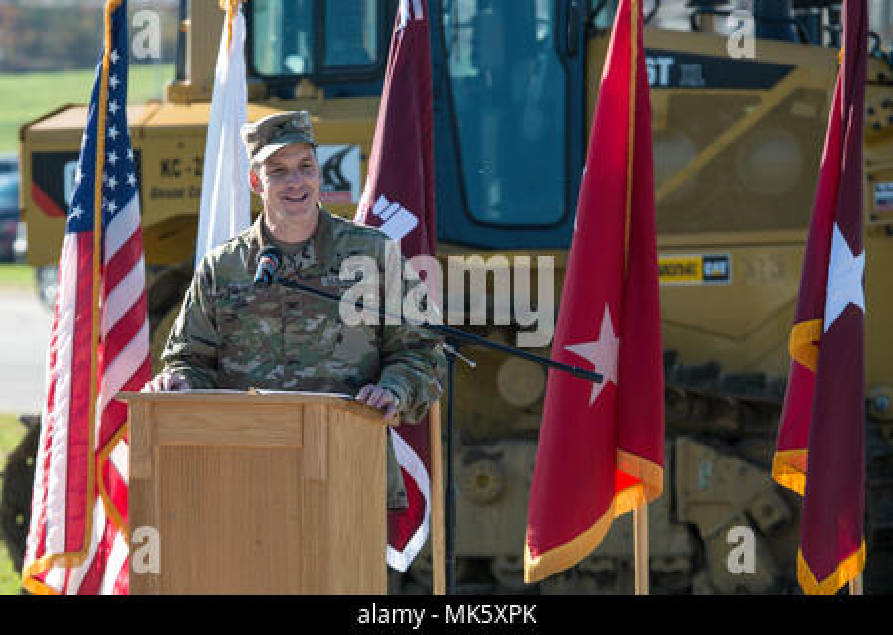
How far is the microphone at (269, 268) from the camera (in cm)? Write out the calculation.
Opposite edges: (271, 246), (265, 285)
Physical size across the view ≈ 9.6 cm
Apparent size = sqrt((271 - 265)^2 + (285 - 246)^2) = 39 px
Focal length ≈ 3570 px
Depth = focal length * physical size / apparent size = 3570 * 9.6 / 39 = 878.8 cm
